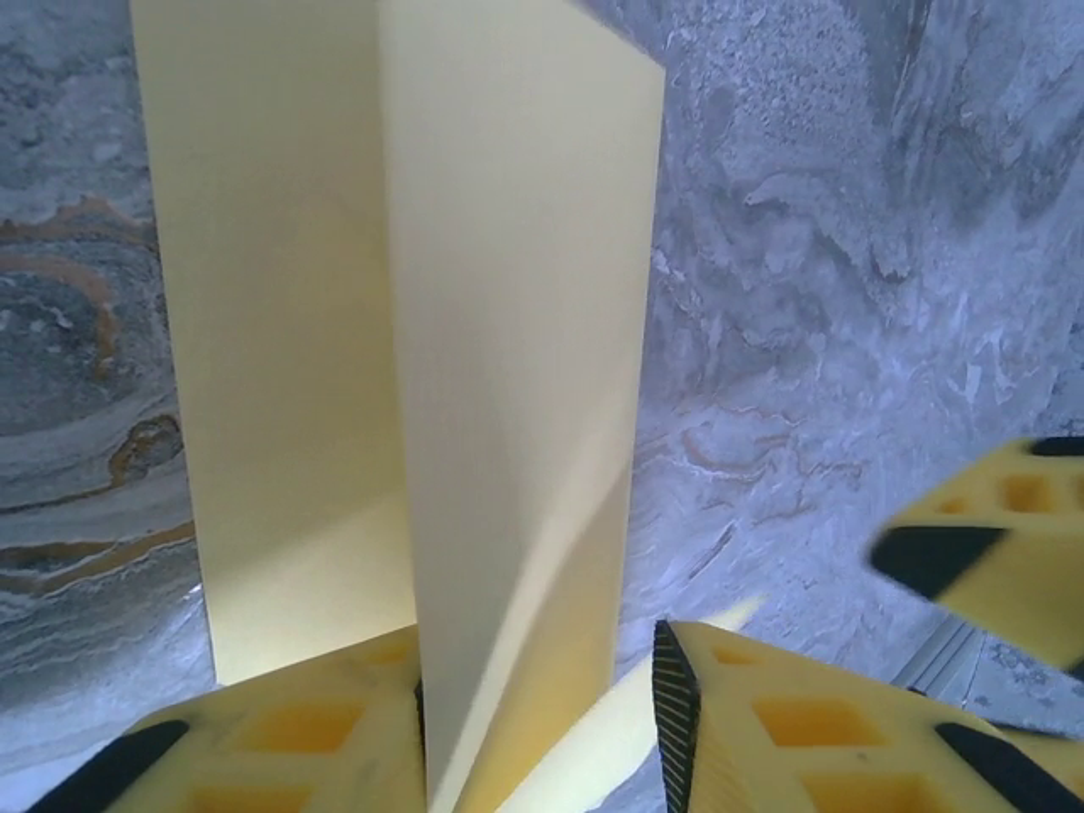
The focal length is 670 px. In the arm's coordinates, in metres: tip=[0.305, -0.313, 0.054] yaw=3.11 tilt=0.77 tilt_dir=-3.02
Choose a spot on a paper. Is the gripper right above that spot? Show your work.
Paper: pixel (510, 339)
Spot straight below the gripper: (408, 549)
Offset right in the image ~ 0.024 m
Offset up in the image ~ 0.035 m
Image right, in the arm's axes = (cos(yaw), sin(yaw)) = (cos(3.11), sin(3.11)) = (-1.000, 0.032)
Image up, in the arm's axes = (-sin(yaw), cos(yaw)) = (-0.032, -1.000)
Move = offset right * image right + offset up * image up = 0.024 * (-1.000, 0.032) + 0.035 * (-0.032, -1.000) = (-0.025, -0.034) m
Target = tip + move = (0.305, -0.313) + (-0.025, -0.034) = (0.280, -0.347) m
Length of the move = sqrt((-0.025)**2 + (-0.034)**2) = 0.042 m
Lined up (within 0.02 m)? 0.042 >= 0.02, so no
